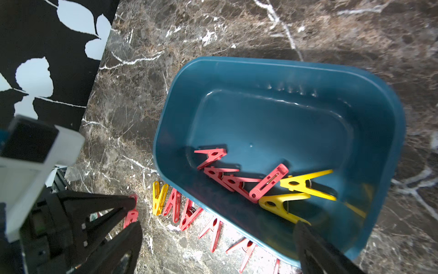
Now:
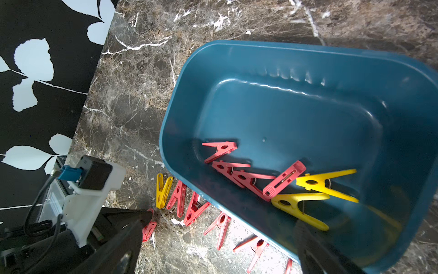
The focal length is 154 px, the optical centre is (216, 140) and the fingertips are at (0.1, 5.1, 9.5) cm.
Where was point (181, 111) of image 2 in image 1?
[173, 120]
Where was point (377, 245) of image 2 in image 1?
[350, 237]
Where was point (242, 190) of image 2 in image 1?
[232, 193]
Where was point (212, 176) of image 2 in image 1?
[204, 182]
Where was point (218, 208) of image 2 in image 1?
[209, 212]
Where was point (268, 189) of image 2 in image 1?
[254, 192]
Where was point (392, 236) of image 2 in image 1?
[362, 229]
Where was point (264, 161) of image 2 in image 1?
[252, 165]
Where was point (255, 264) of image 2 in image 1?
[246, 264]
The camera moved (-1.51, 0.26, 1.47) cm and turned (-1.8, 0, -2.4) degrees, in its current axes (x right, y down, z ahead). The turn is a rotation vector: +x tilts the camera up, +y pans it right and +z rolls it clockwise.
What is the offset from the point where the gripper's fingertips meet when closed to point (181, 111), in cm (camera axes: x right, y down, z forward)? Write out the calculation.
In image 1: (173, 120)
Lens distortion: small
With the camera's turn undone = (173, 120) rotated by (1.8, 0, 2.4) degrees = (174, 113)
Parallax in x = 174 − 181 = -7 px, too small to triangulate
Depth ≈ 22.1 cm
Right of the camera ≈ -5.0 cm
Down from the camera ≈ -4.0 cm
From the fingertips = (right, down, depth) − fingertips = (-5.0, -4.0, 22.1) − (0.1, 5.1, 9.5) = (-5.1, -9.1, 12.6) cm
Would closing now pinch that exact spot? no
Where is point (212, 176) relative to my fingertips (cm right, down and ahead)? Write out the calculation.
In image 1: (204, 182)
Lens distortion: small
With the camera's turn undone = (204, 182) rotated by (1.8, 0, 2.4) degrees = (202, 176)
Parallax in x = 202 − 212 = -10 px
Pixels from centre = 202 − 216 = -14 px
Depth = (focal length × move right − pixels from centre × move ahead) / parallax = (154 × (-1.51) − (-14) × 1.47) / (-10) = (-232.54 − (-20.58)) / (-10) = -211.96 / (-10) = 21.2 cm
Right of the camera ≈ -0.5 cm
Down from the camera ≈ 4.6 cm
From the fingertips = (right, down, depth) − fingertips = (-0.5, 4.6, 21.2) − (0.1, 5.1, 9.5) = (-0.6, -0.5, 11.7) cm
Would closing now pinch that exact spot? no
